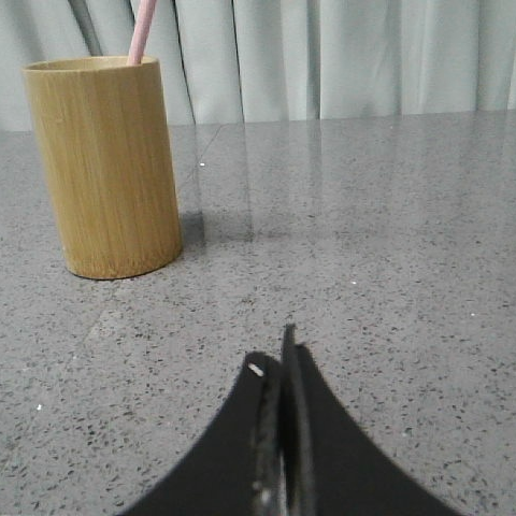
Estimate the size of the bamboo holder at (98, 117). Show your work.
Actual span ≈ 15.0 cm
Edge pixels: (89, 58), (119, 277)
Apparent span = √((119 − 89)² + (277 − 58)²) = 221 px
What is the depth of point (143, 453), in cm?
21.2
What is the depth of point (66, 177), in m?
0.318
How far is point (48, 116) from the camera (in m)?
0.304
